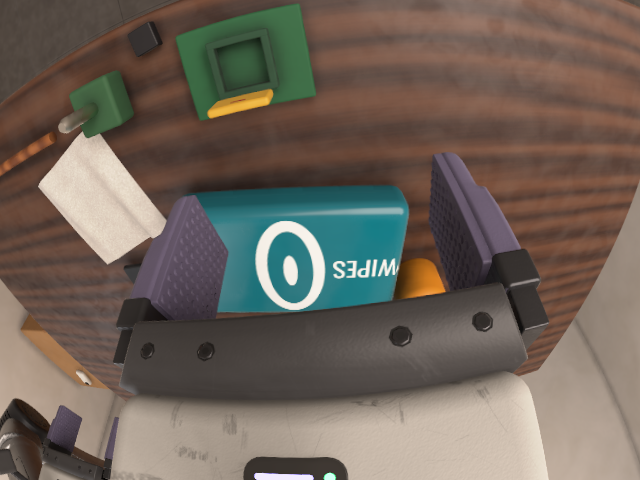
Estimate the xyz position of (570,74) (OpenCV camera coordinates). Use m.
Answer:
(0.320, -0.211, 0.277)

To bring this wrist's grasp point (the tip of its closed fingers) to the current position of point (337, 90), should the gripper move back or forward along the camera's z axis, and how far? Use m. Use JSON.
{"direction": "forward", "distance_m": 0.179}

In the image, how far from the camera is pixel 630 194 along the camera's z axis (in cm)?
38.7

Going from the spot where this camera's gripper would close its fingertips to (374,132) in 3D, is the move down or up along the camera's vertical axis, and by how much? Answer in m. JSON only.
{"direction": "up", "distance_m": 0.108}

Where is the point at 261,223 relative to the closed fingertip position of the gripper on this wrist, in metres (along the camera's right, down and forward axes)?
(-0.063, -0.005, 0.211)

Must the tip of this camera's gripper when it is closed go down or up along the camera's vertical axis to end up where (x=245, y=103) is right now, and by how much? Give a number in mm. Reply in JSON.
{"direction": "up", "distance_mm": 99}

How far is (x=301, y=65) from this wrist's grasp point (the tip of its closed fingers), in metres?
0.22

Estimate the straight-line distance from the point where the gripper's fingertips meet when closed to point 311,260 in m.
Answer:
0.25

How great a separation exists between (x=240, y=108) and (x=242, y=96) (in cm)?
2.5

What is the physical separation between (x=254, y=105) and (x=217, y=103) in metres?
0.04

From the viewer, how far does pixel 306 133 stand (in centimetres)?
34.0

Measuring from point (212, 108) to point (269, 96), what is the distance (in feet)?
0.16

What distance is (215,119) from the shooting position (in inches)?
12.74

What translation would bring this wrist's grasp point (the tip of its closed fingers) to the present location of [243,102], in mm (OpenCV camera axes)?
(-62, -100, 109)

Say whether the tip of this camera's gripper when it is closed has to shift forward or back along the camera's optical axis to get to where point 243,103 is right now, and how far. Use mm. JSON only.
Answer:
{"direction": "forward", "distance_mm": 109}

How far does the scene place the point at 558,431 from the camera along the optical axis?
119.7 centimetres

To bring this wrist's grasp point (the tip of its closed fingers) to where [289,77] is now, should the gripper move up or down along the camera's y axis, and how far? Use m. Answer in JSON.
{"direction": "up", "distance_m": 0.149}

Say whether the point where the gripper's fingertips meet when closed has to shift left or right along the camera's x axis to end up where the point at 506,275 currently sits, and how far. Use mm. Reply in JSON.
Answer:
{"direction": "right", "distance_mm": 48}

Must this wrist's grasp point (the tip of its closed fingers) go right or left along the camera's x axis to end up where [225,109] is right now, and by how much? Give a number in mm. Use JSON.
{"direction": "left", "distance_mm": 78}

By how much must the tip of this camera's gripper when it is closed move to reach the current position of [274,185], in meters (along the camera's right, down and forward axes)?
(-0.054, -0.053, 0.249)
